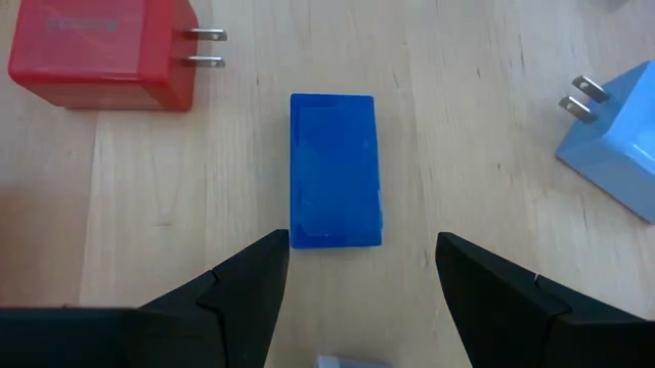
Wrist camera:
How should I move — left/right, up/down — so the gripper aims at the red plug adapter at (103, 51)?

0.094 m left, 0.061 m up

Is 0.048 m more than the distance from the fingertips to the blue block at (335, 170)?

yes

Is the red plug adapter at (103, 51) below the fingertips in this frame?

no

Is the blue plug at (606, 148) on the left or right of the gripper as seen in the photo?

right

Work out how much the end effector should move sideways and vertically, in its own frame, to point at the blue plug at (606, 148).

0.101 m right, 0.025 m up

